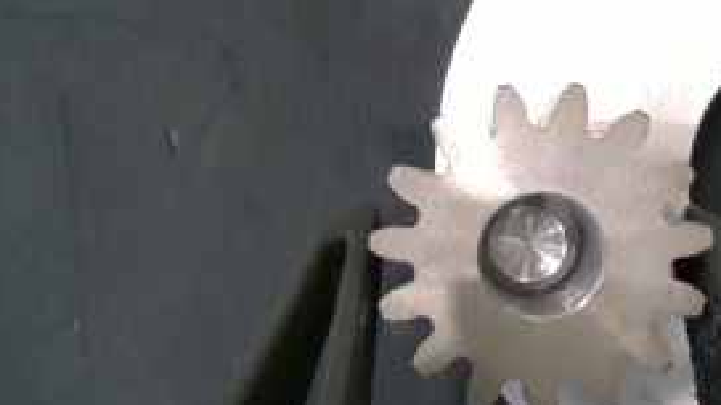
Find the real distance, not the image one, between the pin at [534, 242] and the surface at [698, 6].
6.1 centimeters
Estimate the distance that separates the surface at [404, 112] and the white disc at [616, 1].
4.2 centimeters
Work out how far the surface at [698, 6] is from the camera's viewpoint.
14.5 centimeters
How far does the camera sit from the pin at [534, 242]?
11.4 centimeters
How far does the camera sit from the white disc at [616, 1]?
14.7 centimeters
